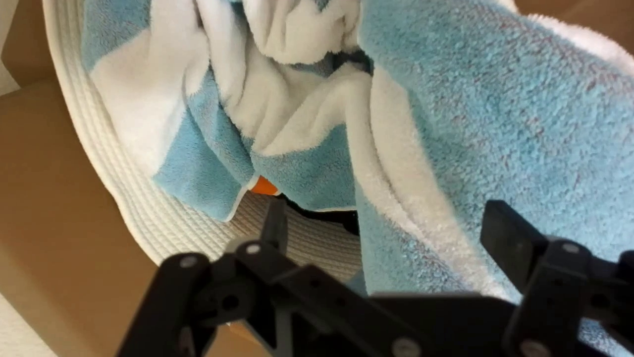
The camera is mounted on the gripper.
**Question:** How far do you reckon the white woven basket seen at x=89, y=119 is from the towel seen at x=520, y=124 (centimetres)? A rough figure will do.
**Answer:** ~37 centimetres

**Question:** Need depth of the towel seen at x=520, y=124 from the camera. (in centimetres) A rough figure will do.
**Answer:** ~15 centimetres

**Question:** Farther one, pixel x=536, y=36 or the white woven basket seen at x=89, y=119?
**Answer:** The white woven basket seen at x=89, y=119

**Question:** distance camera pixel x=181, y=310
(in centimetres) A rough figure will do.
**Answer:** ~9 centimetres

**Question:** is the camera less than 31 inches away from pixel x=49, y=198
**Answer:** Yes

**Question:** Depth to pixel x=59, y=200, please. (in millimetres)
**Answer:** ~388 millimetres

